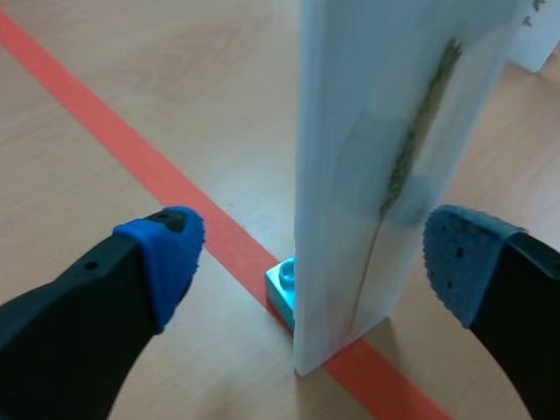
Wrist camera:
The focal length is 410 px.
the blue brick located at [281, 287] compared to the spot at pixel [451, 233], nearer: The spot at pixel [451, 233]
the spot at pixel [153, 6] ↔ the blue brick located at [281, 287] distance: 26.8cm
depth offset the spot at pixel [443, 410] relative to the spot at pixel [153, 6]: -16.4cm
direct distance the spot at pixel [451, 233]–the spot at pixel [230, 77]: 19.0cm
